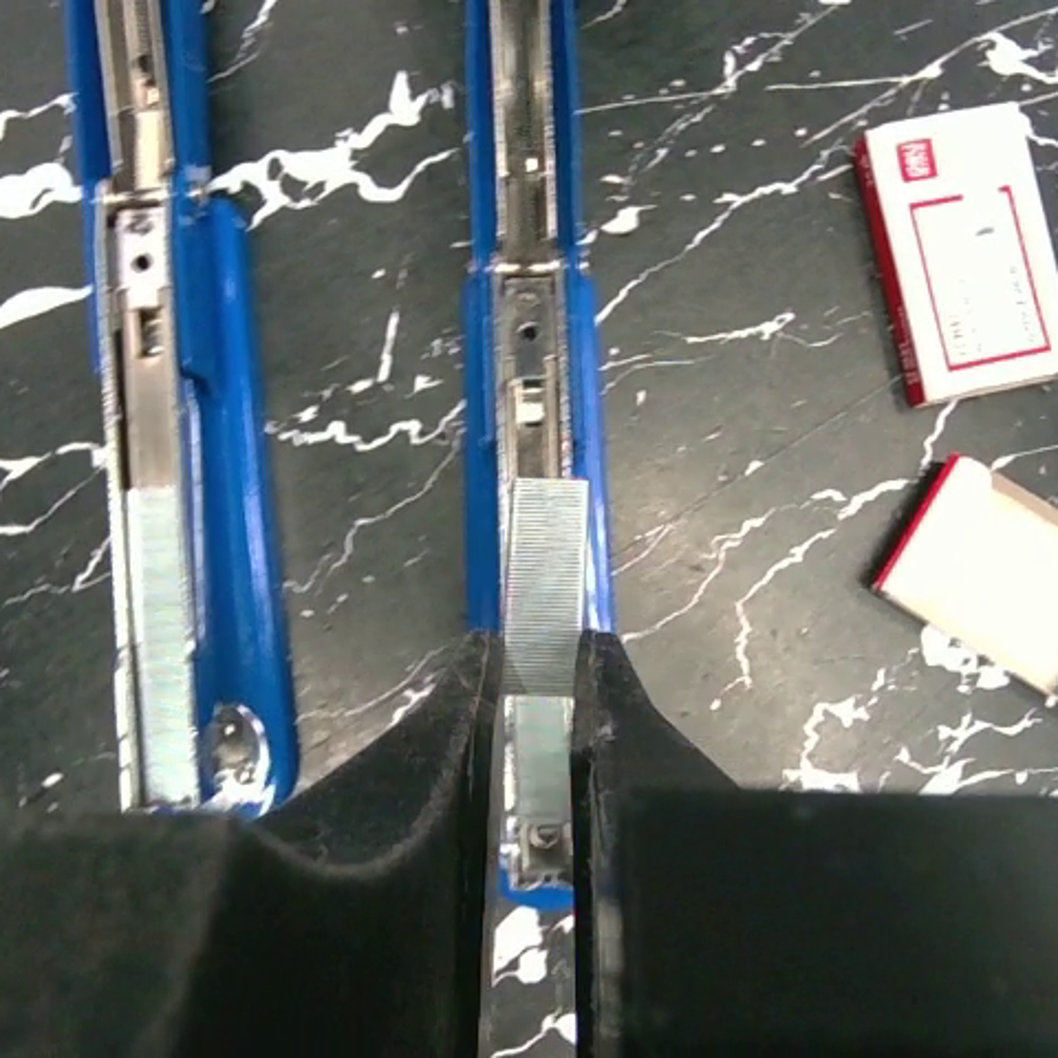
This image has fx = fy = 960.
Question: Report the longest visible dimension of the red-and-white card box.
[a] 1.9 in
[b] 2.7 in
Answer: [b]

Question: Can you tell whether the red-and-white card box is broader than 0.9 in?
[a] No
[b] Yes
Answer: [b]

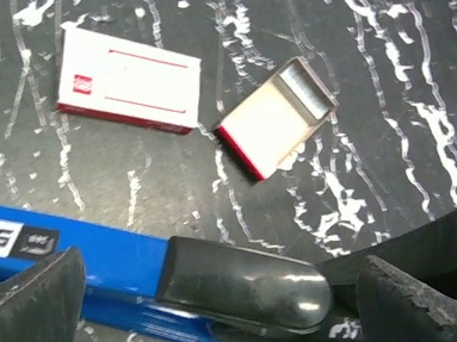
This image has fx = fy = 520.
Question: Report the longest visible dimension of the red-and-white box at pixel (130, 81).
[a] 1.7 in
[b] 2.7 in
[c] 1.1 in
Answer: [b]

